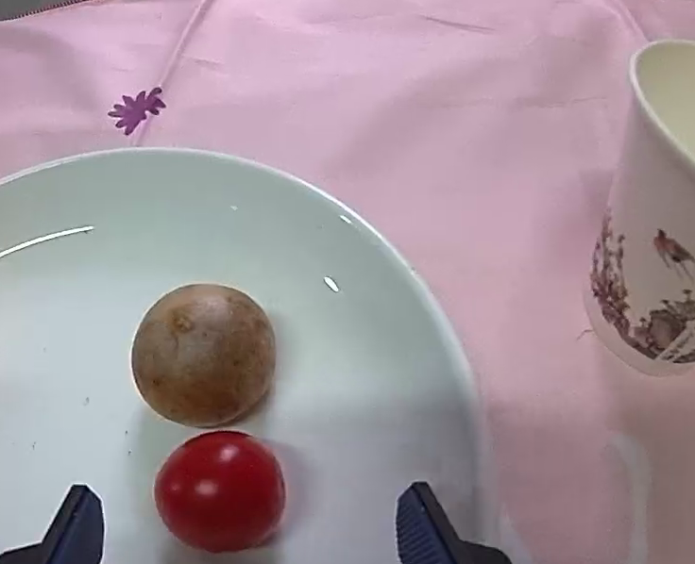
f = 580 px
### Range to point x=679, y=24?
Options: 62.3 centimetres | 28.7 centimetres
28.7 centimetres

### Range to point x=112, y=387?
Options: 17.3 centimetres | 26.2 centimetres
17.3 centimetres

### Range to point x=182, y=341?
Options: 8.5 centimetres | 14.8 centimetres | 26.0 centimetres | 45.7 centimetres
14.8 centimetres

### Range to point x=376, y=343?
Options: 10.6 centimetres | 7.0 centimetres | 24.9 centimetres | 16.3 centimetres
16.3 centimetres

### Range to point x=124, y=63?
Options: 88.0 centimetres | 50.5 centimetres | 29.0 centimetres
29.0 centimetres

